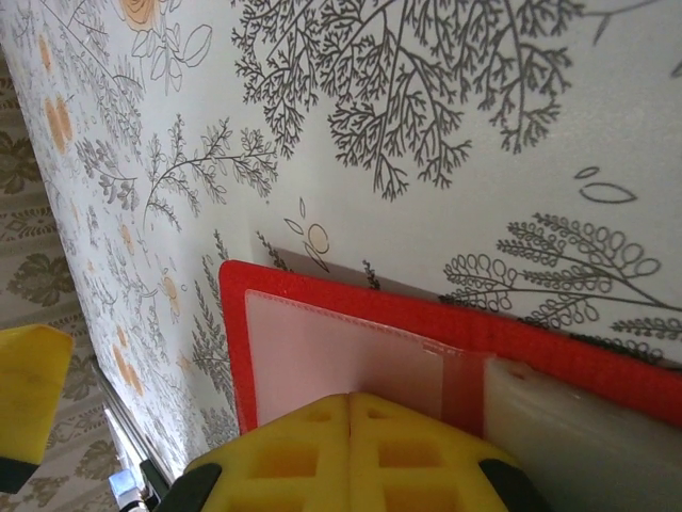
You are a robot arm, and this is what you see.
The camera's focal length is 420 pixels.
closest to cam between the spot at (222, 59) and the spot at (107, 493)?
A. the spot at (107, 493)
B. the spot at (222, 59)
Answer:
B
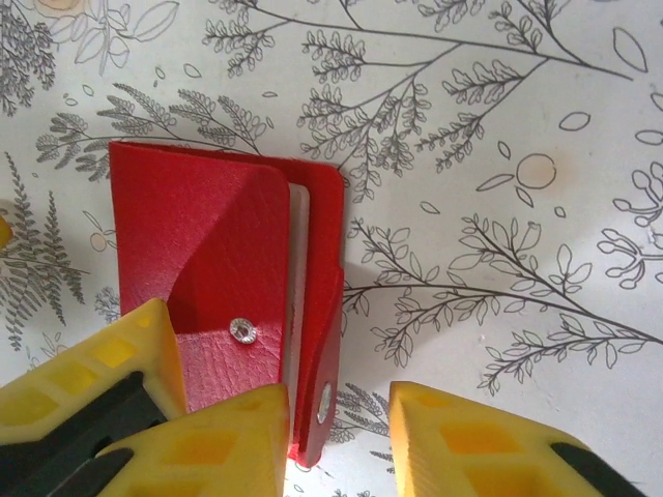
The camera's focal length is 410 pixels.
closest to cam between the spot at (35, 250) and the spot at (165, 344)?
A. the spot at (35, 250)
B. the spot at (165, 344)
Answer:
B
